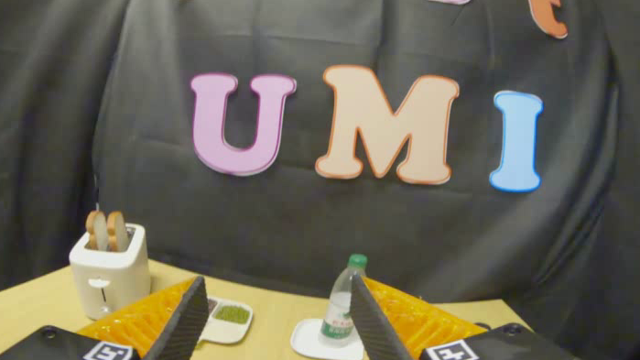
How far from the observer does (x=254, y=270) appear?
79.0cm

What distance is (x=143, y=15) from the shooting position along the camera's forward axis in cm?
78.2

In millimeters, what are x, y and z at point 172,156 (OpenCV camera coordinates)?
(-428, -76, 798)

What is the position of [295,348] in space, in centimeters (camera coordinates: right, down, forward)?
(-3.6, 35.0, 46.1)

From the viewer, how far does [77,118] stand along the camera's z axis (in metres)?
0.77

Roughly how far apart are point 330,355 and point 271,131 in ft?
1.99

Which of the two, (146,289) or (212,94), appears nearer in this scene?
(146,289)

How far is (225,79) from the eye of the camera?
0.76 metres

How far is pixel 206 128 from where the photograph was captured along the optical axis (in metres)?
0.78

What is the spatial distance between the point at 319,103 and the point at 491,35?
0.56 metres

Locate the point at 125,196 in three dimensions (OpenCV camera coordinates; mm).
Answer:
(-630, 72, 835)

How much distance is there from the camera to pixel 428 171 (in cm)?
71.1

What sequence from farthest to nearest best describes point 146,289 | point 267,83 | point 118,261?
point 267,83
point 146,289
point 118,261

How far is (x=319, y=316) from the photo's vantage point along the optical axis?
582mm

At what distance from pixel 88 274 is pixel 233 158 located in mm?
498

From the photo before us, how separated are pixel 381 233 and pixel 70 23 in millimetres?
1285

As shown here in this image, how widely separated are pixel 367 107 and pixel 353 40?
21.4 centimetres

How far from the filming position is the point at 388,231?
28.89 inches

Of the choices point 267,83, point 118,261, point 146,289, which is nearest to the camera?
point 118,261

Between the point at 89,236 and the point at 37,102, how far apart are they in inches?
26.15

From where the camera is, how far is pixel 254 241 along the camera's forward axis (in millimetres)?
783

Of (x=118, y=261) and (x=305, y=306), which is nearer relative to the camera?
(x=118, y=261)

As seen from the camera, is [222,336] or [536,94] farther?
[536,94]
